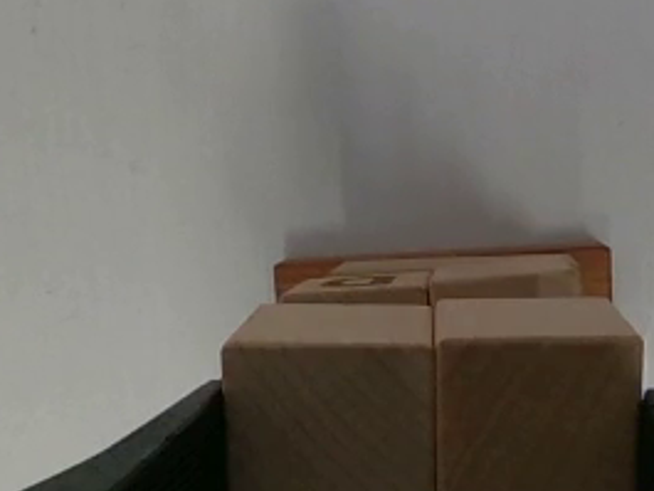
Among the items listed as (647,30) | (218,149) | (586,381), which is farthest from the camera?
(218,149)

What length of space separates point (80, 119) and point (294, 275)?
75 millimetres

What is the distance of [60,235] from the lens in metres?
0.284

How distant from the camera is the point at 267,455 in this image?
14.1cm

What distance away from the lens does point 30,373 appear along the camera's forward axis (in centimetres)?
28.8

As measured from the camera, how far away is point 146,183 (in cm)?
27.9

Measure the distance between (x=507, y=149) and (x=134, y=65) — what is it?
0.105m

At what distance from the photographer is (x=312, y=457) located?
0.140 metres

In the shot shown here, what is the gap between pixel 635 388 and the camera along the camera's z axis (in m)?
0.134

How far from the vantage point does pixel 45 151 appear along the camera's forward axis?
0.927 feet

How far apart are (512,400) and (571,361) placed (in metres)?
0.010

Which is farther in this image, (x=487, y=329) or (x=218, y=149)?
(x=218, y=149)

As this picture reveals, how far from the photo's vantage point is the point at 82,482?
10.8 cm

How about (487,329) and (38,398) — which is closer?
(487,329)

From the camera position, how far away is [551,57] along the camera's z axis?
0.259 m

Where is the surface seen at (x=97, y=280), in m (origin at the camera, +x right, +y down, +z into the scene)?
(-0.063, 0.010, 0.283)

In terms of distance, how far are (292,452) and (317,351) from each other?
1.5 centimetres

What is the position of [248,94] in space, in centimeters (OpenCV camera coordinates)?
(-2.1, -4.1, 27.3)

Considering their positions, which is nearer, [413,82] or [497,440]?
[497,440]

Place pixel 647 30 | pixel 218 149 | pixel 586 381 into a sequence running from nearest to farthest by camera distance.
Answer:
pixel 586 381 < pixel 647 30 < pixel 218 149

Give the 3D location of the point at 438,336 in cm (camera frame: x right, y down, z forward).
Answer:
(1.6, 1.3, 13.9)

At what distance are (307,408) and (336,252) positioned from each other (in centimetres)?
13.5
